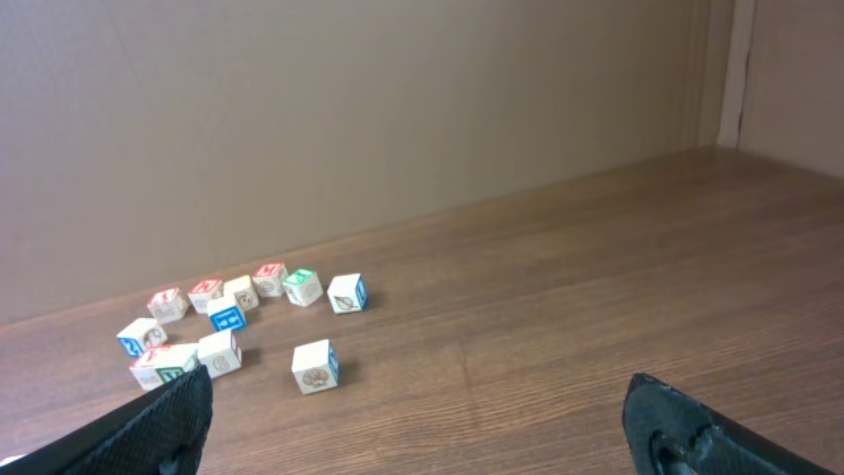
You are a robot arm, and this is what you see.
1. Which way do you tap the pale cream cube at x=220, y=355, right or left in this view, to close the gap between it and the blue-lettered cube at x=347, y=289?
right
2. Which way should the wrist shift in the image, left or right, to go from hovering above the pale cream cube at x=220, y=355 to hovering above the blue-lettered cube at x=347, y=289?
right
